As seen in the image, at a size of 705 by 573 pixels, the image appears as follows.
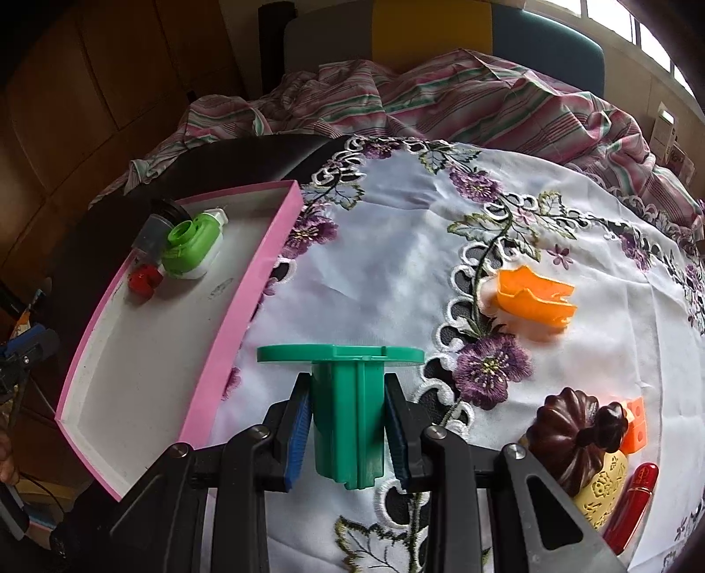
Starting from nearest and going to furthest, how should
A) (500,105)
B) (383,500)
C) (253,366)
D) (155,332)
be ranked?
(383,500) < (253,366) < (155,332) < (500,105)

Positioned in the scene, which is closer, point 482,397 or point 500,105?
point 482,397

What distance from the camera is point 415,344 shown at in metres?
0.171

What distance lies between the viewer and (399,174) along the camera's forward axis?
0.277 m

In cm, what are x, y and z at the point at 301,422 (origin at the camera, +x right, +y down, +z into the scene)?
(-1.6, 4.1, 9.1)

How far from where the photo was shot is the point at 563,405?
0.348ft

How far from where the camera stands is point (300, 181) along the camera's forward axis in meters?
0.290

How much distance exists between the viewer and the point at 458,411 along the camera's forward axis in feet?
0.468

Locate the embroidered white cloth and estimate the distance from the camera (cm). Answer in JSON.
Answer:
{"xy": [397, 247], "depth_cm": 21.8}

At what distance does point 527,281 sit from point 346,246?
146mm

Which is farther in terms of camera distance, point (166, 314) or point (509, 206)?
point (509, 206)

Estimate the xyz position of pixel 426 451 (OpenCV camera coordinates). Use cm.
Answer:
(2.5, 4.5, 7.3)

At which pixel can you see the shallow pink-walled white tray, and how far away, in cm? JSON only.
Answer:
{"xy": [260, 273], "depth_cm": 19.2}

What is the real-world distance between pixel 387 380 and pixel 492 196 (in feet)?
0.798

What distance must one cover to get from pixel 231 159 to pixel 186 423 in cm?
45.1

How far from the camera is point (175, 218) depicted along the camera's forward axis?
24.2cm

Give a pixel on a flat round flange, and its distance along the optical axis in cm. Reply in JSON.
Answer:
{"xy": [341, 354], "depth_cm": 9.8}

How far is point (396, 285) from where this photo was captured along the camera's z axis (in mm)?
197

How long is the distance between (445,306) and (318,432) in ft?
0.414

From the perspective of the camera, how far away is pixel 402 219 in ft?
0.774
